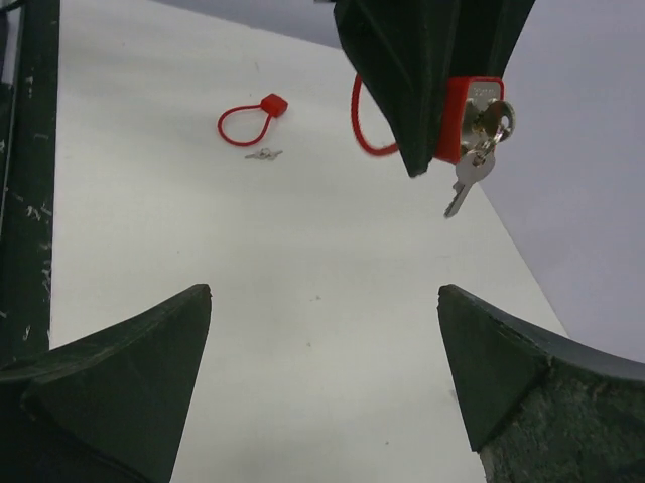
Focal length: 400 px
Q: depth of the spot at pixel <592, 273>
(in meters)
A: 0.607 meters
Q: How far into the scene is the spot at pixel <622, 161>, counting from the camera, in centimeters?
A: 56.5 centimeters
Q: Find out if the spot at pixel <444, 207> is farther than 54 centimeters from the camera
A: Yep
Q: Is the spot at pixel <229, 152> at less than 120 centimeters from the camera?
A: Yep
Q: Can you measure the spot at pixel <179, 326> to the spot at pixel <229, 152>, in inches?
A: 18.0 inches
